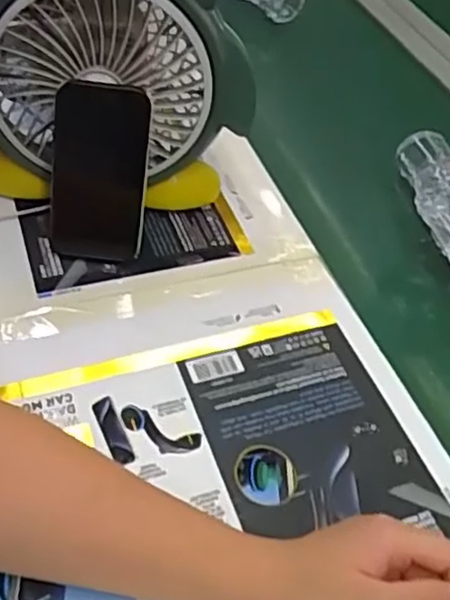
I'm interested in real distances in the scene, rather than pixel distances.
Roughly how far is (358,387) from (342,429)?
0.04 m

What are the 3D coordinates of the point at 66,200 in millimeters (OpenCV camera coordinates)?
(-187, -117, 763)

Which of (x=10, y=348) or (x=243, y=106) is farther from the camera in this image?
(x=243, y=106)

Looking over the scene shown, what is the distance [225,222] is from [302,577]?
0.33 m

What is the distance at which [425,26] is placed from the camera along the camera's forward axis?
3.085 feet

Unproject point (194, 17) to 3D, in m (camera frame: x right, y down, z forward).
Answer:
(-0.022, -0.214, 0.483)

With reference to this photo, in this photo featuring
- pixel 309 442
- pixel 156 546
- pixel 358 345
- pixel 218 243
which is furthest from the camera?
pixel 218 243

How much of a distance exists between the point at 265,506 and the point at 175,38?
0.35m

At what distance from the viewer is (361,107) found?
0.88 metres

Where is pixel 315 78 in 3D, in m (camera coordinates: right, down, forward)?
(0.124, -0.304, 0.893)

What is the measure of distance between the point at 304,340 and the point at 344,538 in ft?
0.64

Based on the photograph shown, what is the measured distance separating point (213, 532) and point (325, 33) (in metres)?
0.71

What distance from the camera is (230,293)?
0.57 metres

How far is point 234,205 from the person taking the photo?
0.64m

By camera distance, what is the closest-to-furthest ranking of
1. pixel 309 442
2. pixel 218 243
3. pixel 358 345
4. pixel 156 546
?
pixel 156 546 → pixel 309 442 → pixel 358 345 → pixel 218 243

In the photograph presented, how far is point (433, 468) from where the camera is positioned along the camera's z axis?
1.627 ft

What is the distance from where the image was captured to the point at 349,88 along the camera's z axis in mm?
880

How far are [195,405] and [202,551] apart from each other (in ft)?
0.42

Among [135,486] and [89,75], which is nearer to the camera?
[135,486]

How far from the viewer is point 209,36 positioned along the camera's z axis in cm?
49.9

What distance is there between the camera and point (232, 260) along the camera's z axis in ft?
1.93

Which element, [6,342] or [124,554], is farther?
[6,342]

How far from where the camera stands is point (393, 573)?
0.37 m
